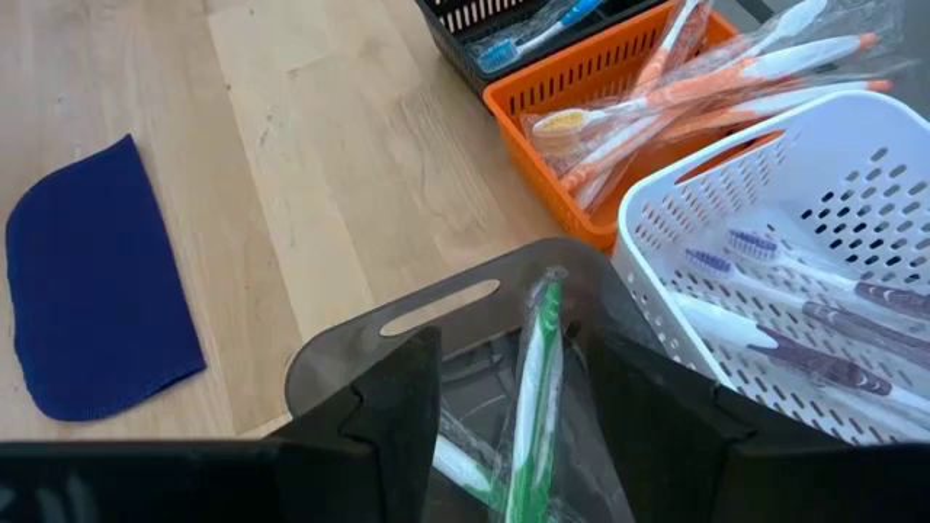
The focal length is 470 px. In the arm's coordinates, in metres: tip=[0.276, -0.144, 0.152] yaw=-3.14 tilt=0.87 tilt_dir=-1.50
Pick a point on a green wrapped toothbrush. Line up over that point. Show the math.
Green wrapped toothbrush: pixel (536, 381)
Going straight down, the gripper lands at: (510, 431)
Error right in the picture ≈ 0.013 m
Error up in the picture ≈ 0.021 m
Picture right, in the arm's axes = (cos(yaw), sin(yaw)) = (cos(-3.14), sin(-3.14)) = (-1.000, -0.002)
Picture up, in the arm's axes = (-sin(yaw), cos(yaw)) = (0.002, -1.000)
Move = error right × picture right + error up × picture up = 0.013 × (-1.000, -0.002) + 0.021 × (0.002, -1.000) = (-0.013, -0.021) m
Target = tip + move = (0.276, -0.144) + (-0.013, -0.021) = (0.263, -0.165) m
Length of the move = √((-0.013)² + (-0.021)²) = 0.025 m
Lined up to begin with (within 0.02 m)? 0.025 ≥ 0.02, so no
